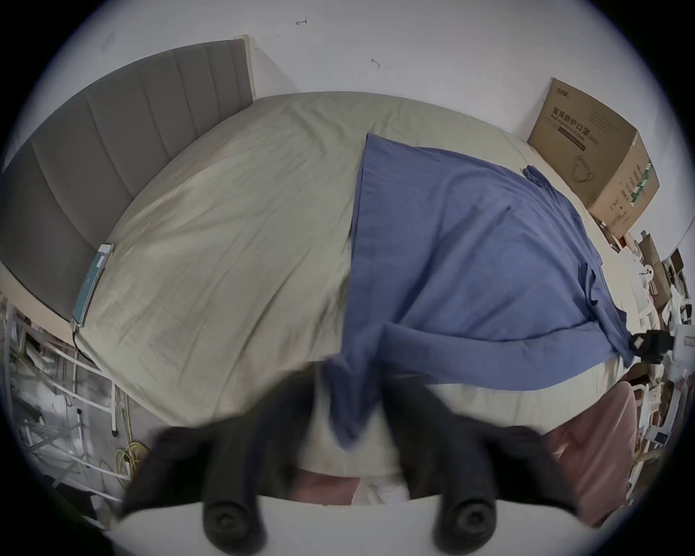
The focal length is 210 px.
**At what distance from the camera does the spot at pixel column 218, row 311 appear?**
Estimated at 6.7 in.

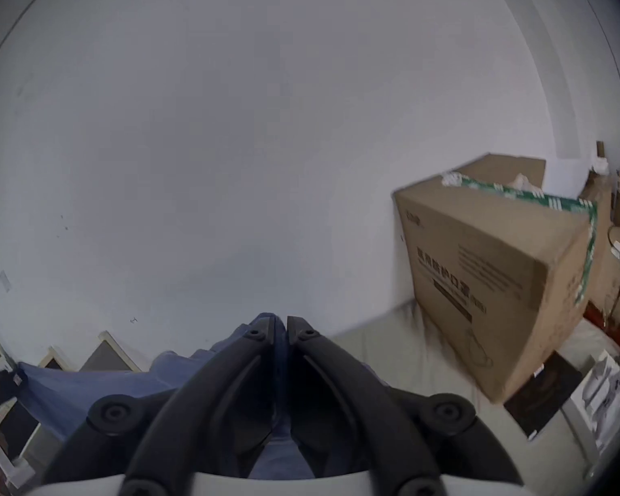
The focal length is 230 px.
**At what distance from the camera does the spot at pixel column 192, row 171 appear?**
Estimated at 26.2 in.

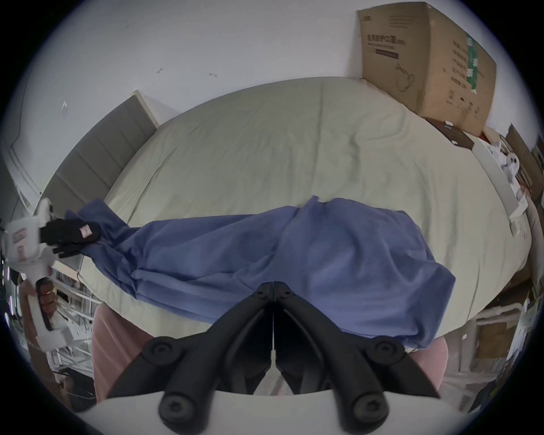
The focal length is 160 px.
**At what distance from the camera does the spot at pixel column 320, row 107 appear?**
Estimated at 16.3 in.

